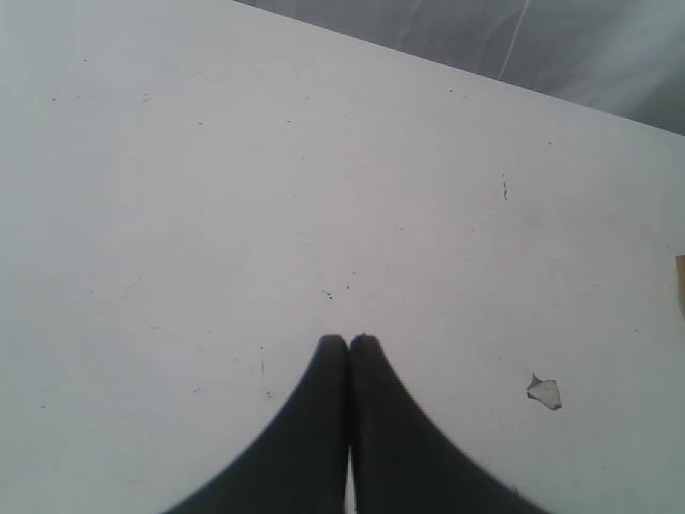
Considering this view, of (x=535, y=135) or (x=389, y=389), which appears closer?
(x=389, y=389)

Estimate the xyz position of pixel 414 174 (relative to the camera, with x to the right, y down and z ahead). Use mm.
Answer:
(64, -51, 455)

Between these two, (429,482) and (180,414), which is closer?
(429,482)

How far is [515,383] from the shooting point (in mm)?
304

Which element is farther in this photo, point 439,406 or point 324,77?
point 324,77

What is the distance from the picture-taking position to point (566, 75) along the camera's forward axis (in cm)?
73.7

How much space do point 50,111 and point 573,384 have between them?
1.348 feet

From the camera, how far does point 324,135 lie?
0.47 m

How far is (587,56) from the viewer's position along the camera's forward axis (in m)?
0.72

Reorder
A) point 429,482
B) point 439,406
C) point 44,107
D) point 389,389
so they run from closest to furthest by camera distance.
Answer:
1. point 429,482
2. point 389,389
3. point 439,406
4. point 44,107

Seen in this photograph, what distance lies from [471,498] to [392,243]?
1.043 feet

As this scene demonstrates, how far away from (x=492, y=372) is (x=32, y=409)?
23.6 centimetres

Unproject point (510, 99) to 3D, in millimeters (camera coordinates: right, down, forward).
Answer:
(200, -158, 626)

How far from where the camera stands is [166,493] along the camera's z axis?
0.22 metres

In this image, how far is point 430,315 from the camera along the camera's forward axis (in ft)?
1.09

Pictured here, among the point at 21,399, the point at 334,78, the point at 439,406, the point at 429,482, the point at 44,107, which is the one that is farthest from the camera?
the point at 334,78

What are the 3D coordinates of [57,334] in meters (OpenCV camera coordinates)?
(-0.141, 0.051, 0.265)

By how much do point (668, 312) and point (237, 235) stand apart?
0.32m

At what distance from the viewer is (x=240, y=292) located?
0.31 m

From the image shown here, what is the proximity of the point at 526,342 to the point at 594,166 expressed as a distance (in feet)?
0.94

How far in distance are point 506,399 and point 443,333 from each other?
0.05m

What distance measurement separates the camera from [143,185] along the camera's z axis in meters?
0.36

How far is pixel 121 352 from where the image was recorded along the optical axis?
265mm
